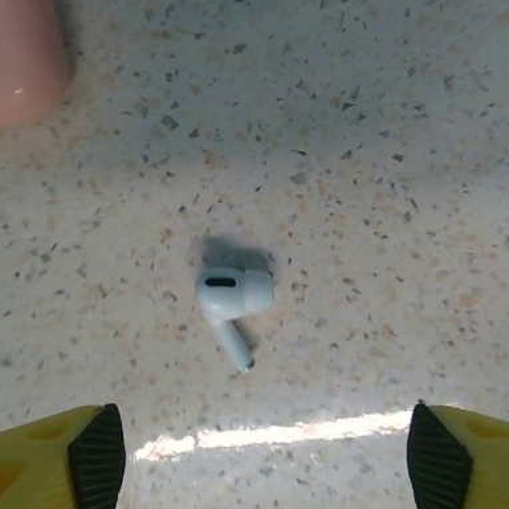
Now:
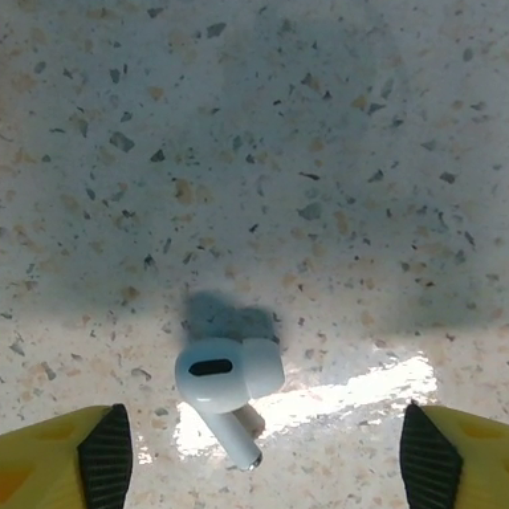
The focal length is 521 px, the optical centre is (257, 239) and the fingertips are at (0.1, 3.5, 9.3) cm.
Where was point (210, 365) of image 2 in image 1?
[220, 281]
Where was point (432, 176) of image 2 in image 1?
[387, 156]
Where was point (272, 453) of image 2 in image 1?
[263, 366]
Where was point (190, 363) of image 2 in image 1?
[205, 278]
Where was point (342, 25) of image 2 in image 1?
[325, 48]
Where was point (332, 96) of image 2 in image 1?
[316, 96]
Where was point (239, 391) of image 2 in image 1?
[240, 303]
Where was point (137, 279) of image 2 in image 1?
[172, 223]
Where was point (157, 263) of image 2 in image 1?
[188, 211]
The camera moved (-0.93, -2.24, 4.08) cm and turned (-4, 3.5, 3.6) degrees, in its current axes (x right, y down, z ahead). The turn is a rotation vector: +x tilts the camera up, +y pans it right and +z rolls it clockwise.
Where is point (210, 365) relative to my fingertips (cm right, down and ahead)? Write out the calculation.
In image 1: (220, 281)
Lens distortion: small
Without the rotation = (220, 281) rotated by (4, -3.5, -3.6) degrees = (190, 248)
Disparity in y = 248 − 365 = -117 px
Pixels from centre = 248 − 239 = 9 px
Depth = (focal length × move down − pixels from centre × move ahead) / disparity = (521 × (-2.24) − 9 × 4.08) / (-117) = (-1167.04 − 36.72) / (-117) = -1203.76 / (-117) = 10.3 cm
Right of the camera = (x − centre x) × depth / focal length = (210 − 257) × 10.3 / 521 = -0.9 cm
Down from the camera = (y − centre y) × depth / focal length = (365 − 239) × 10.3 / 521 = 2.5 cm
From the fingertips = (right, down, depth) − fingertips = (-0.9, 2.5, 10.3) − (0.1, 3.5, 9.3) = (-1.0, -1.0, 1.0) cm
Between the fingers? maybe
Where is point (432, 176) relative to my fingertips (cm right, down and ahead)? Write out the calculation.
In image 1: (387, 156)
Lens distortion: small
Without the rotation = (387, 156) rotated by (4, -3.5, -3.6) degrees = (349, 113)
Disparity in x = 349 − 432 = -83 px
Pixels from centre = 349 − 257 = 92 px
Depth = (focal length × move right − pixels from centre × move ahead) / disparity = (521 × (-0.93) − 92 × 4.08) / (-83) = (-484.53 − 375.36) / (-83) = -859.89 / (-83) = 10.4 cm
Right of the camera = (x − centre x) × depth / focal length = (432 − 257) × 10.4 / 521 = 3.5 cm
Down from the camera = (y − centre y) × depth / focal length = (176 − 239) × 10.4 / 521 = -1.3 cm
From the fingertips = (right, down, depth) − fingertips = (3.5, -1.3, 10.4) − (0.1, 3.5, 9.3) = (3.4, -4.8, 1.1) cm
Between the fingers? no
